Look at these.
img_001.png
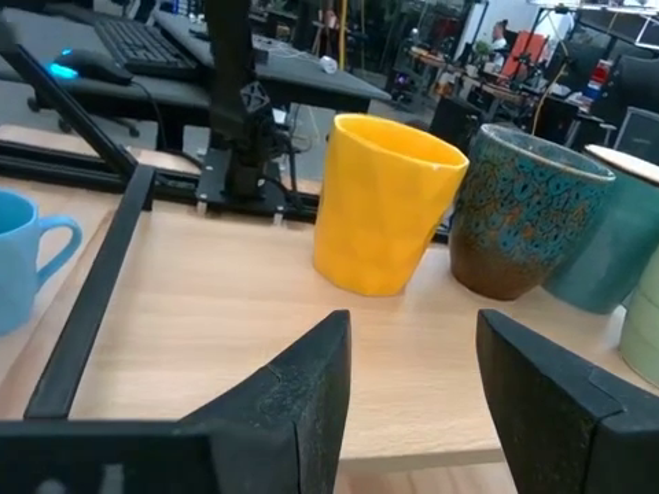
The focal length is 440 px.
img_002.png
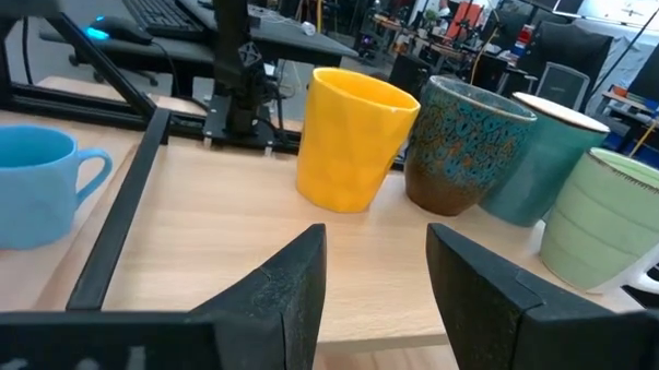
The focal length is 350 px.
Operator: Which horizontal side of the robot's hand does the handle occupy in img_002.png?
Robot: left
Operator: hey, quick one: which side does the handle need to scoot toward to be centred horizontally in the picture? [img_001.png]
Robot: right
